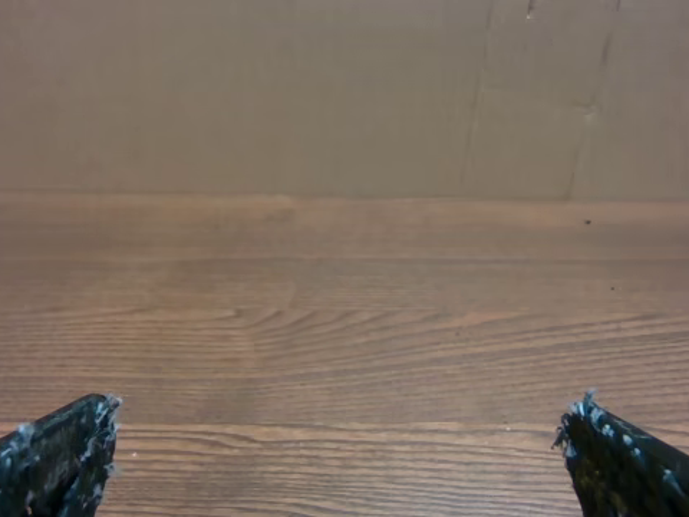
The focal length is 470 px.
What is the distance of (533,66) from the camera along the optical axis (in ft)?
1.799

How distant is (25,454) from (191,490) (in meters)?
0.219

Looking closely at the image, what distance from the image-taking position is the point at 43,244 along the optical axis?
1.633 feet

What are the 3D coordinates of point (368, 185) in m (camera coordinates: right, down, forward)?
(0.031, -0.096, 0.621)

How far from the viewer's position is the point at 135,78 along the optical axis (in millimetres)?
554

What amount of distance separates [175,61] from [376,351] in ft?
1.373

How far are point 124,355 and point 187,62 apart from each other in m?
0.360

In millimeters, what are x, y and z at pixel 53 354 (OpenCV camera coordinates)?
(-221, 73, 353)

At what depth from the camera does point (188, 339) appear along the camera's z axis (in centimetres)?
37.0

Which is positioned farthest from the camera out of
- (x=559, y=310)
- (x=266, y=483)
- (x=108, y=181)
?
(x=108, y=181)

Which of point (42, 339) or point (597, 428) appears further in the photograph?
point (42, 339)

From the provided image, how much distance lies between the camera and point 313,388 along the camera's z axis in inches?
12.89

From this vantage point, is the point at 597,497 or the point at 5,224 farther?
the point at 5,224

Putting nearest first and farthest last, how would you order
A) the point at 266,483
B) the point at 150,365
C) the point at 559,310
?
1. the point at 266,483
2. the point at 150,365
3. the point at 559,310

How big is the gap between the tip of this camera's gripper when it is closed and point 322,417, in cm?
22.3

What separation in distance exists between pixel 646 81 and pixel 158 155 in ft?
2.007

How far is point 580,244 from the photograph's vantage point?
514mm

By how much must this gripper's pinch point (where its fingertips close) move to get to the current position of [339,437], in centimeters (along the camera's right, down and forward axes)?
(-0.3, 7.8, 19.7)

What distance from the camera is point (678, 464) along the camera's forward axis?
0.067 m

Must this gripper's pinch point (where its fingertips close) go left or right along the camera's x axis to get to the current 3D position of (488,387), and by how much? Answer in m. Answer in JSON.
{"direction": "right", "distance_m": 0.103}

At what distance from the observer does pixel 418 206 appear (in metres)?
0.596

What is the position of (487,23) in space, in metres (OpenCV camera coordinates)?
(0.162, -0.267, 0.526)

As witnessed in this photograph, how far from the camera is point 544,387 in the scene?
1.083ft

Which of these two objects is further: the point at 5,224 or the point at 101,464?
the point at 5,224

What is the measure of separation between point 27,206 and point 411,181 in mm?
489

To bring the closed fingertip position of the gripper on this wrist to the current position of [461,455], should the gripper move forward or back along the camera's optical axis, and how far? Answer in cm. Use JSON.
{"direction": "forward", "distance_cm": 18.6}

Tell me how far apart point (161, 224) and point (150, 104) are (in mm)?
154
